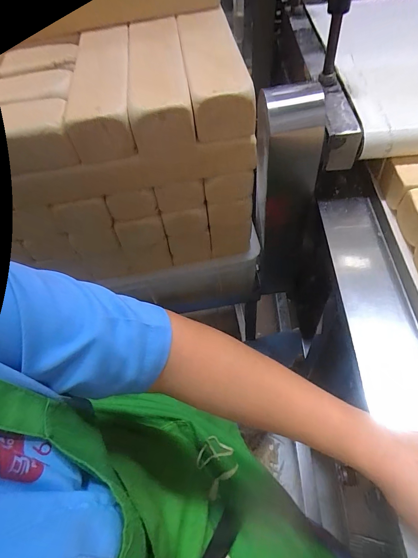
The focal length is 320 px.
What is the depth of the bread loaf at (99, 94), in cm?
46.3
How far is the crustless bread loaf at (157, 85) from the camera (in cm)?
46.7
